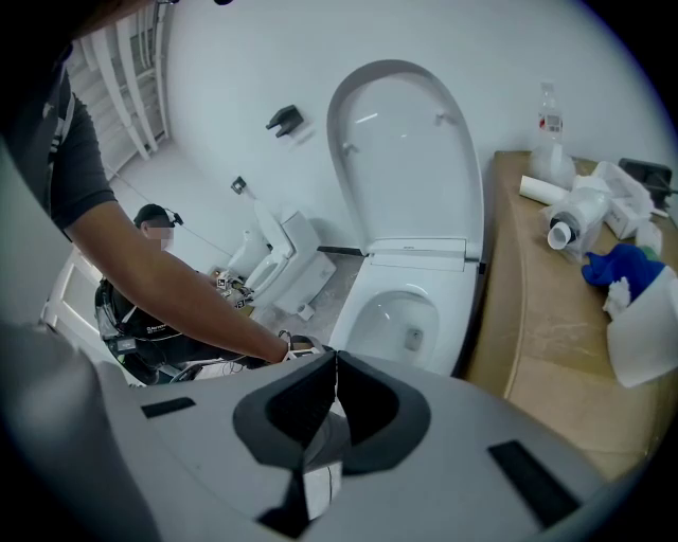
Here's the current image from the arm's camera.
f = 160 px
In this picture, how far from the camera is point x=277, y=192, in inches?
48.7 inches

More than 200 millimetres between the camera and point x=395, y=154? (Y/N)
Y

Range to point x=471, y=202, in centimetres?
31.2 centimetres

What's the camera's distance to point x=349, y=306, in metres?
0.523 metres

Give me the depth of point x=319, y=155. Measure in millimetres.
742 millimetres

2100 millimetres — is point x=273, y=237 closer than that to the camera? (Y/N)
Y

